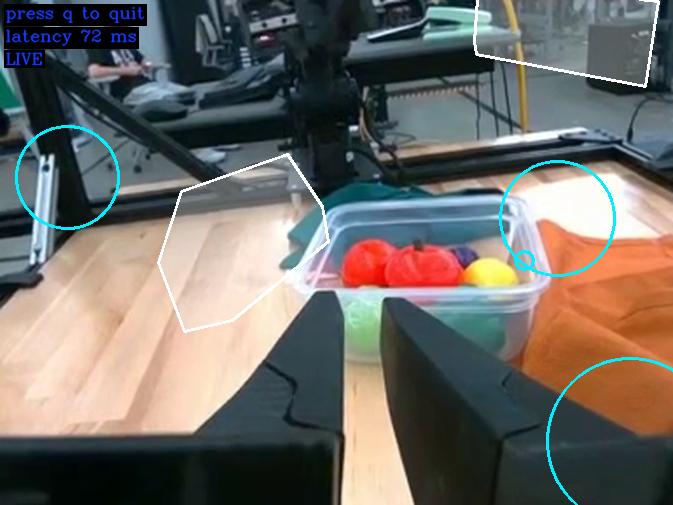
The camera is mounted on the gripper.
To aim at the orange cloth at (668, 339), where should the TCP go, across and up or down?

right: 20 centimeters, down: 12 centimeters

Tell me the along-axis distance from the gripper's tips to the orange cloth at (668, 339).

~19 centimeters

